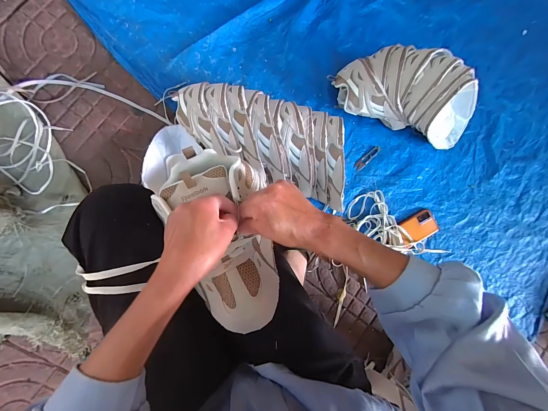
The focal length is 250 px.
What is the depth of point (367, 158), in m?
0.758
